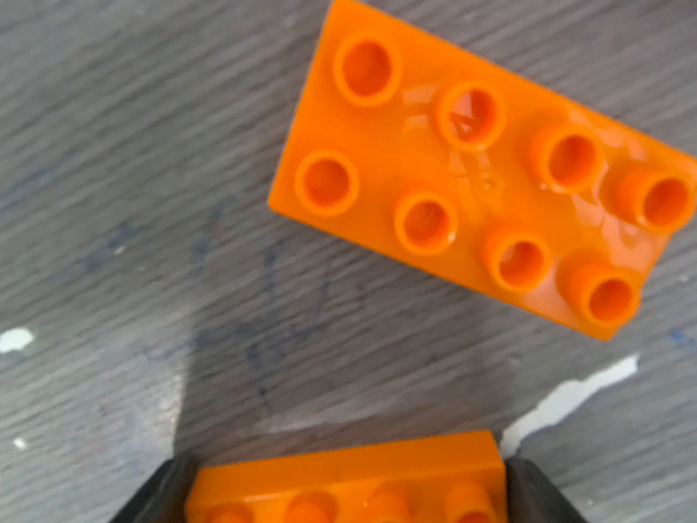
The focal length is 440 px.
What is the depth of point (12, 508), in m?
0.096
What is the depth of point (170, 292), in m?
0.081
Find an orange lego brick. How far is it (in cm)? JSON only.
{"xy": [443, 163], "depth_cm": 6.6}
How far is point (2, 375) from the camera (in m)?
0.086
